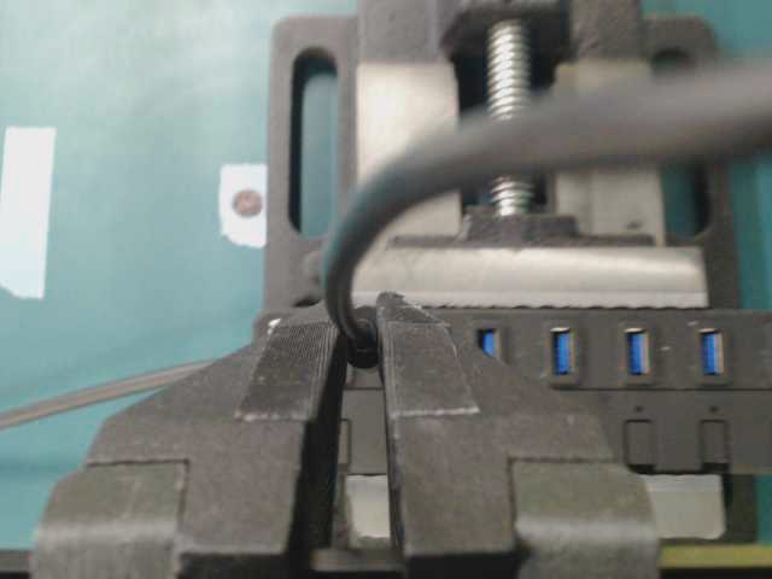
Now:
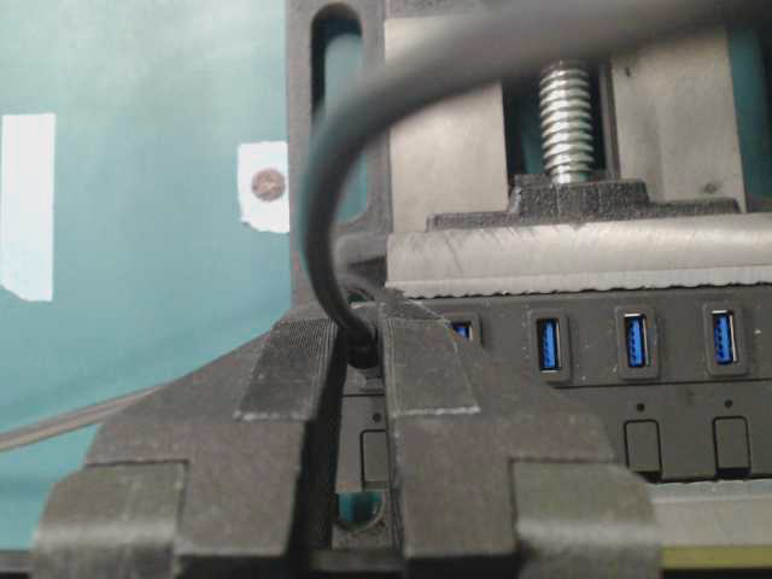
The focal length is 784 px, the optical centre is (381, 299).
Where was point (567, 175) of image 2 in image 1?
[510, 208]
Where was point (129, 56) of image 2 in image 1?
[127, 81]
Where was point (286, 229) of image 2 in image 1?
[262, 243]
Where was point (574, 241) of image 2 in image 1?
[513, 264]
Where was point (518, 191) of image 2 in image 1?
[467, 219]
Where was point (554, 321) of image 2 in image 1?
[491, 331]
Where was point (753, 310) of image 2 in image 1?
[662, 330]
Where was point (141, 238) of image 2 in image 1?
[129, 246]
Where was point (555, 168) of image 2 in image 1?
[500, 201]
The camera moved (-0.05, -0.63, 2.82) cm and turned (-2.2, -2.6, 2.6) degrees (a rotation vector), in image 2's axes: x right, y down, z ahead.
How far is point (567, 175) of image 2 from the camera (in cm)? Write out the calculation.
Match in image 1: (510, 208)
Lens distortion: small
Without the rotation = (510, 208) rotated by (2.2, 2.6, -2.6) degrees = (543, 170)
Parallax in x = 543 - 567 = -24 px
Pixels from centre = 543 - 381 = 162 px
Depth = (focal length × move right - pixels from centre × move ahead) / parallax = (784 × (-0.05) - 162 × 2.82) / (-24) = (-39.2 - 456.84) / (-24) = -496.04 / (-24) = 20.7 cm
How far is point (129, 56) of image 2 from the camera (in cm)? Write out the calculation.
Match in image 1: (127, 81)
Lens distortion: small
Without the rotation = (127, 81) rotated by (2.2, 2.6, -2.6) degrees = (153, 62)
Parallax in x = 153 - 129 = 24 px
Pixels from centre = 153 - 381 = -228 px
Depth = (focal length × move right - pixels from centre × move ahead) / parallax = (784 × (-0.05) - (-228) × 2.82) / 24 = (-39.2 - (-642.96)) / 24 = 603.76 / 24 = 25.2 cm
